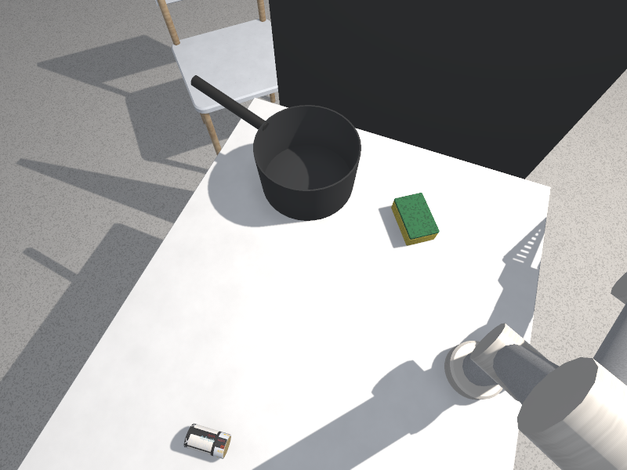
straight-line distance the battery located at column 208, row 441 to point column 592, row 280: 1688 millimeters
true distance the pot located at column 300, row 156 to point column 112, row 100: 1698 millimeters
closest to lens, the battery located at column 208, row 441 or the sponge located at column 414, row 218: the battery
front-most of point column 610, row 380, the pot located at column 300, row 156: point column 610, row 380
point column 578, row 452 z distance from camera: 210 millimeters
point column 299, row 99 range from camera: 1031 millimeters
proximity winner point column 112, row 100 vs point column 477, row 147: point column 477, row 147
